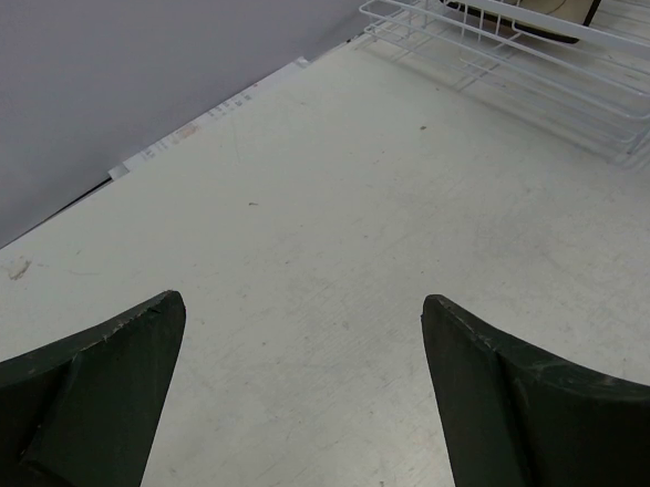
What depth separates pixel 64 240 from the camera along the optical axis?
48.1cm

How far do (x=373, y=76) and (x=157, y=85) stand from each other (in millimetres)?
277

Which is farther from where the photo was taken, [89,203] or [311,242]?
[89,203]

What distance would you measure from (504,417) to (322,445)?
245mm

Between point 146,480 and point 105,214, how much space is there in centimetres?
30.7

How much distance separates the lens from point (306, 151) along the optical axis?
500 mm

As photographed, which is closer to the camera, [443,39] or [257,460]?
[257,460]

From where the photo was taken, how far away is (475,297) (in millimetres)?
350

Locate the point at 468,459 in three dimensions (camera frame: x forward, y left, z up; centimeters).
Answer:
(10.3, -3.4, -5.2)

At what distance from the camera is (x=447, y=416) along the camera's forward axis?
119mm

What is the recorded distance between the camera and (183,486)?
0.978ft

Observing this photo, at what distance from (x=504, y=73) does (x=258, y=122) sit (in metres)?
0.30

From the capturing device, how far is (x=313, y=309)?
36.9 cm

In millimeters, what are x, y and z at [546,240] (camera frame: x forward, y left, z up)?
(370, -188, 2)

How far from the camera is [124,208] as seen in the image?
1.630 ft

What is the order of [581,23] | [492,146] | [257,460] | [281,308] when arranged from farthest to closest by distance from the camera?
1. [581,23]
2. [492,146]
3. [281,308]
4. [257,460]

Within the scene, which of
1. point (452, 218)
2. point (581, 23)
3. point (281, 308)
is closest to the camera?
point (281, 308)

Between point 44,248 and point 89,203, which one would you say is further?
point 89,203

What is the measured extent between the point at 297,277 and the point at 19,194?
37.5 centimetres

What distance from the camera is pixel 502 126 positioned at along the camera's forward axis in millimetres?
468

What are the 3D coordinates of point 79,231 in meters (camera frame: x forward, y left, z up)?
(0.486, 0.280, 0.013)

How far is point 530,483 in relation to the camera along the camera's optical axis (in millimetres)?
73
